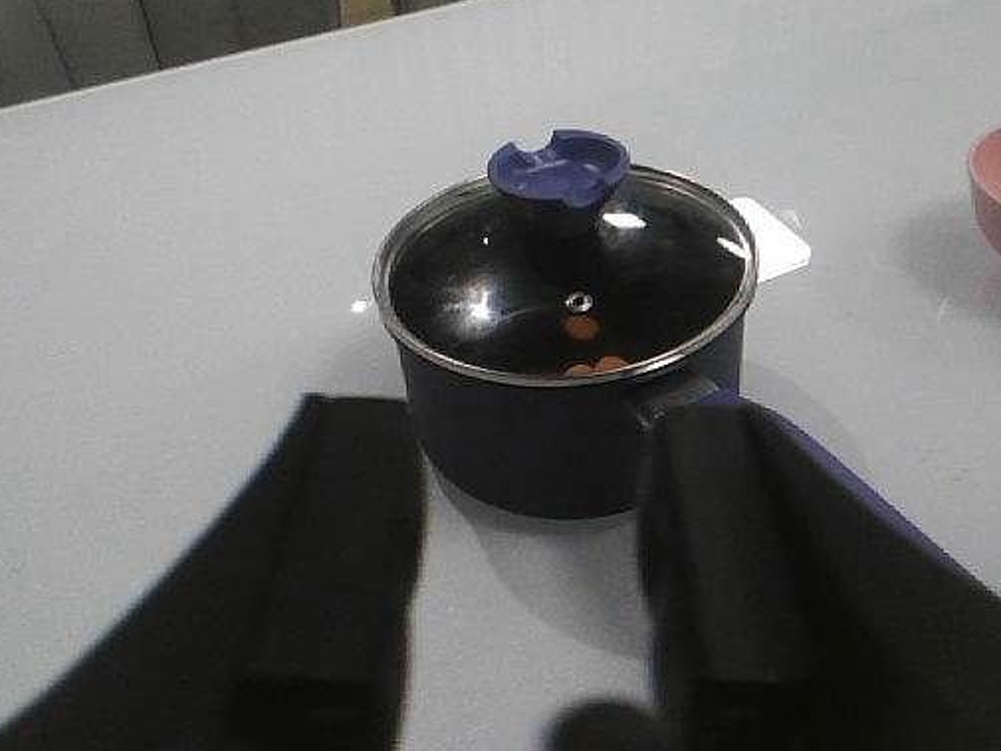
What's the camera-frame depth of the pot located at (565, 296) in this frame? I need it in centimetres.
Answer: About 40.3 centimetres
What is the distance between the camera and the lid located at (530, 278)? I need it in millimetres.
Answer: About 419 millimetres
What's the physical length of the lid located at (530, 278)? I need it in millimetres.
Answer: About 169 millimetres
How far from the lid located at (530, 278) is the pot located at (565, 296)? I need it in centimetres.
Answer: About 2.3 centimetres
